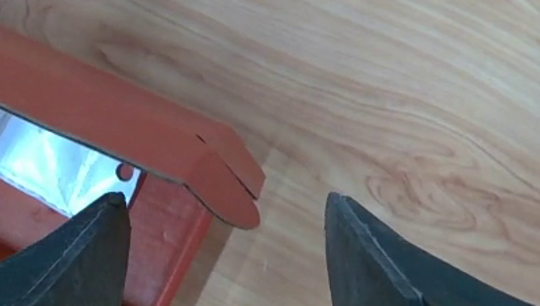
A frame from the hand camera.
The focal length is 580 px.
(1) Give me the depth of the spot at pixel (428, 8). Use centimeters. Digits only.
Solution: 24.6
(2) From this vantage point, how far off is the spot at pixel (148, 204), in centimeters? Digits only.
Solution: 23.5
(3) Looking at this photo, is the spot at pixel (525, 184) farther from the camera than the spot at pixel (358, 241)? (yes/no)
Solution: Yes
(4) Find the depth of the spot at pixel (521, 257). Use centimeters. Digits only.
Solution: 23.9
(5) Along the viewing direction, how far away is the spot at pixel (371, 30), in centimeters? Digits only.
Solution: 24.5
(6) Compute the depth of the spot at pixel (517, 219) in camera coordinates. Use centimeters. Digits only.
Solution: 24.1
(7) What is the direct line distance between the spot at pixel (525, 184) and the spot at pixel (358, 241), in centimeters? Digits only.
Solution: 15.6
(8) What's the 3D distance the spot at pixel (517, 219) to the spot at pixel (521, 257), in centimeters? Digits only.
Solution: 1.5
